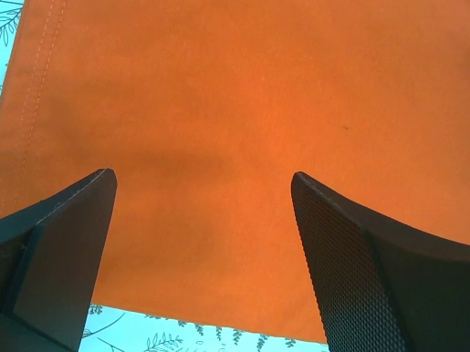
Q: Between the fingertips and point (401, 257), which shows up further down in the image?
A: In the image, point (401, 257) appears further down.
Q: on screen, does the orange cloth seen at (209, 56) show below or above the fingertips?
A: The orange cloth seen at (209, 56) appears above the fingertips in the photo.
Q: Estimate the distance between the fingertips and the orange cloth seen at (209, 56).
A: Right now, the orange cloth seen at (209, 56) is 8.9 cm from the gripper tips.
